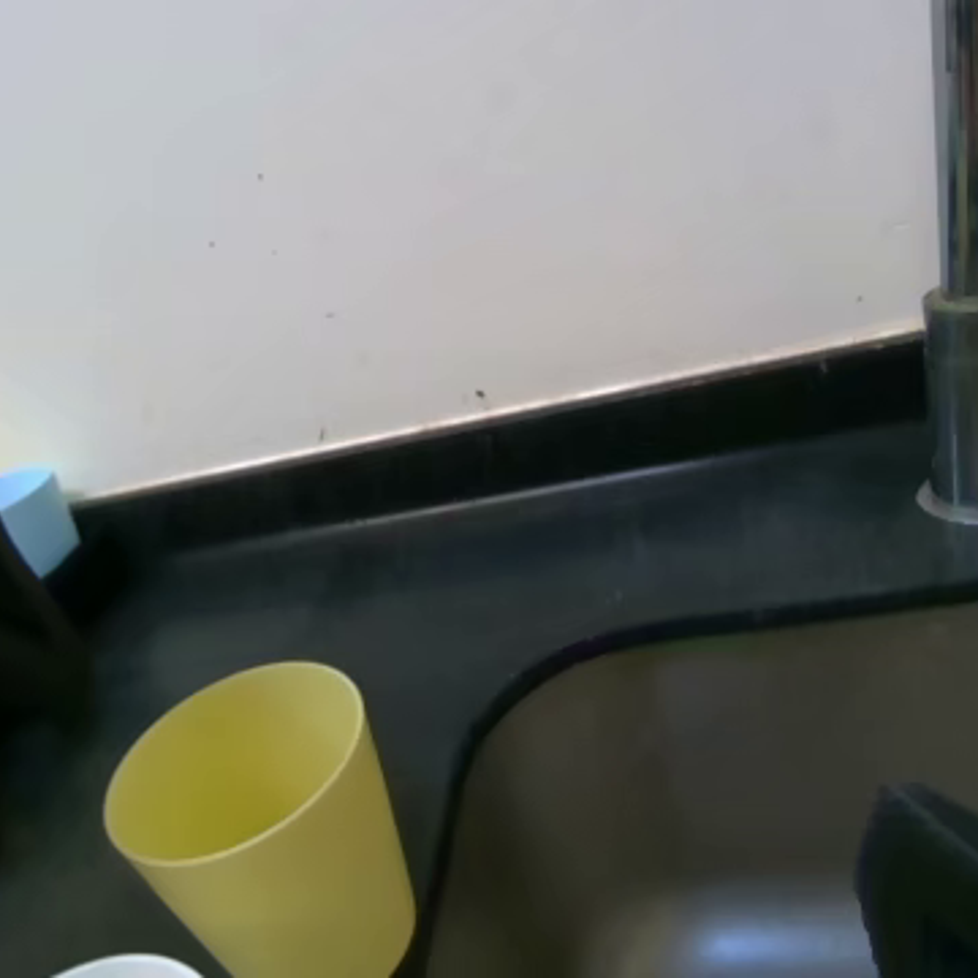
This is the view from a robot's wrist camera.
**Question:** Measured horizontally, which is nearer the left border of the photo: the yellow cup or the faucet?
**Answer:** The yellow cup

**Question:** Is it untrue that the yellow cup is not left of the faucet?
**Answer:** Yes

